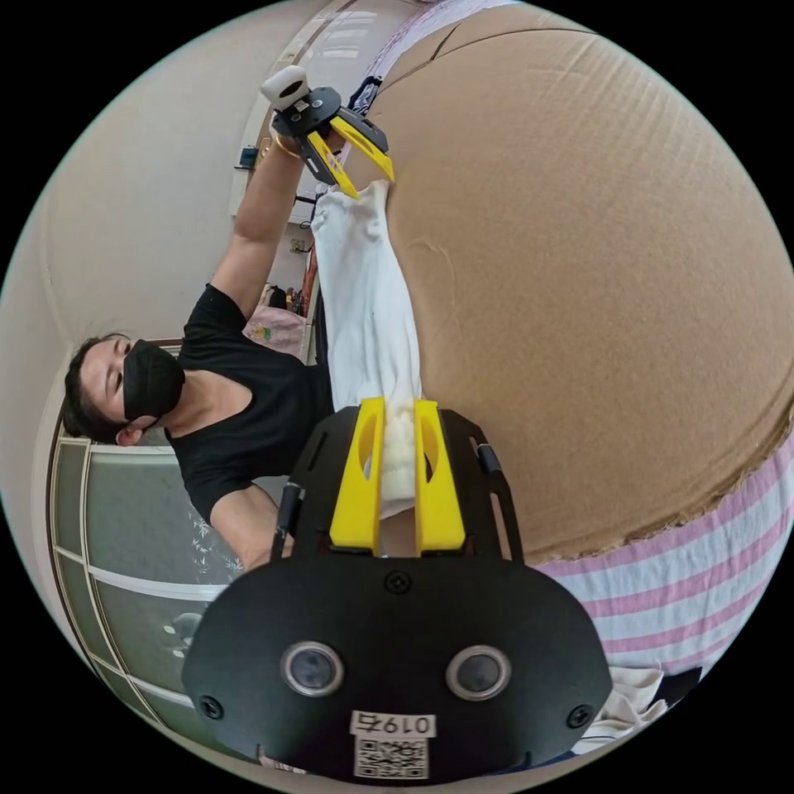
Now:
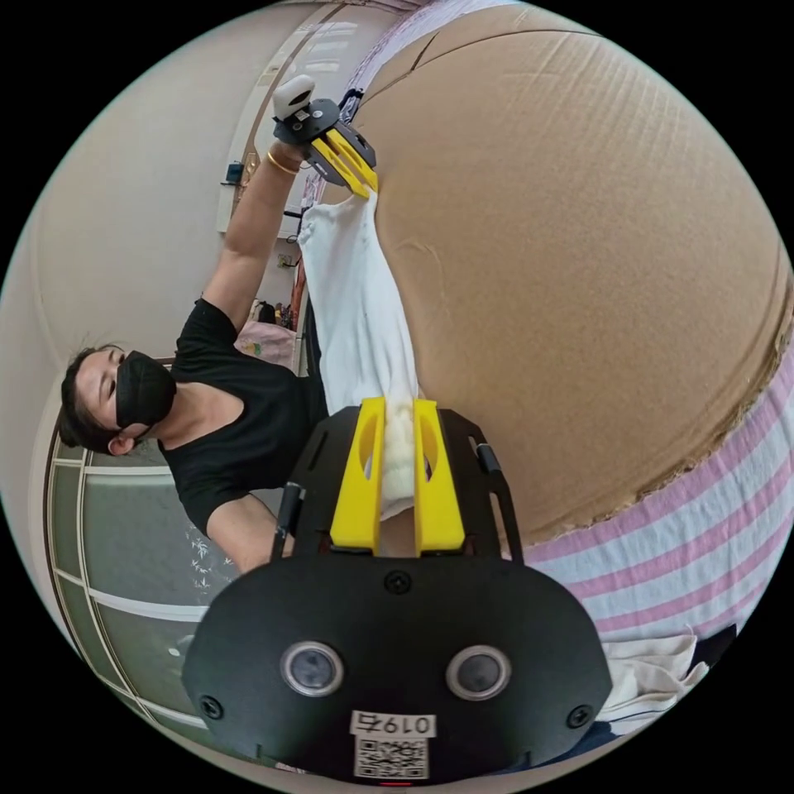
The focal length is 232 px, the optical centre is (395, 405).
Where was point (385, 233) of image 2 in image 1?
[397, 229]
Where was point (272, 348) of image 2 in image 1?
[282, 333]
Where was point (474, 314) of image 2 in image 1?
[484, 329]
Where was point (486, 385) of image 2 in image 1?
[490, 406]
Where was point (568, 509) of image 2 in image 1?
[558, 540]
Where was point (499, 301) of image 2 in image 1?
[510, 319]
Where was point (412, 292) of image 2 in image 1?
[422, 295]
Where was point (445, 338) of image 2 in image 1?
[452, 350]
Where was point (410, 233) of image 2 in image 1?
[423, 232]
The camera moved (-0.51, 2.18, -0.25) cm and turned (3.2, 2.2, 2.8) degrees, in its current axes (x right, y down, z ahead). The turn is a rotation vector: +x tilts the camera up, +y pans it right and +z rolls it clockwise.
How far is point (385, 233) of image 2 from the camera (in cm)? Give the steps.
Match in image 1: (397, 229)
Lens distortion: too large to triangulate
Estimated depth ≈ 30.2 cm
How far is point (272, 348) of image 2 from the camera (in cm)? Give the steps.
Match in image 1: (282, 333)
Lens distortion: too large to triangulate
Estimated depth ≈ 161.4 cm
